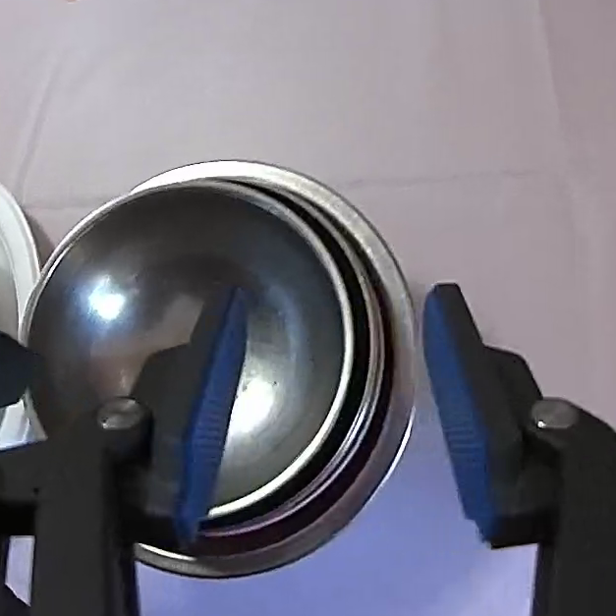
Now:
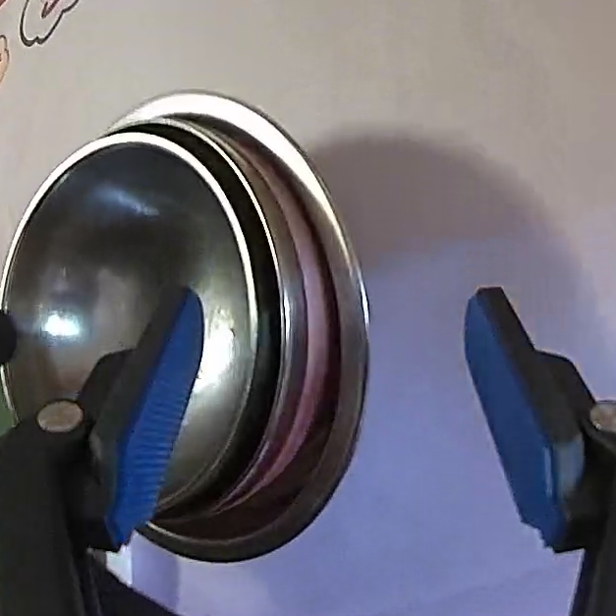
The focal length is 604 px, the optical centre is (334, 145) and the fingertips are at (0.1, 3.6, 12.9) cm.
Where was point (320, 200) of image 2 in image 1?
[409, 341]
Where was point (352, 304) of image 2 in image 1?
[399, 434]
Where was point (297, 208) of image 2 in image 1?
[384, 336]
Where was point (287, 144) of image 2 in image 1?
[397, 282]
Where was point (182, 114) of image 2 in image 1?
[315, 204]
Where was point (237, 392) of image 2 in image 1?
[288, 458]
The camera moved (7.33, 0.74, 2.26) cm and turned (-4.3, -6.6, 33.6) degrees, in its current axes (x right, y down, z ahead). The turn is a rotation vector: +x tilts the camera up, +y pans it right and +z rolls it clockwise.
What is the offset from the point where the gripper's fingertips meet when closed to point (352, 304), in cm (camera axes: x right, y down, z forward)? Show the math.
Same point in image 1: (399, 434)
Lens distortion: too large to triangulate
Estimated depth ≈ 13.8 cm
Right of the camera = (x − centre x) × depth ÷ focal length = (352 − 334) × 13.8 ÷ 604 = 0.4 cm
Down from the camera = (y − centre y) × depth ÷ focal length = (304 − 145) × 13.8 ÷ 604 = 3.6 cm
From the fingertips = (right, down, depth) − fingertips = (0.4, 3.6, 13.8) − (0.1, 3.6, 12.9) = (0.3, 0.0, 0.9) cm
Between the fingers? maybe
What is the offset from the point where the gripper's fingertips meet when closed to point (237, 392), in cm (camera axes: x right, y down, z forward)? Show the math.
Same point in image 1: (288, 458)
Lens distortion: too large to triangulate
Estimated depth ≈ 12.9 cm
Right of the camera ≈ -2.2 cm
Down from the camera ≈ 5.7 cm
From the fingertips = (right, down, depth) − fingertips = (-2.2, 5.7, 12.9) − (0.1, 3.6, 12.9) = (-2.3, 2.1, 0.0) cm
Between the fingers? no
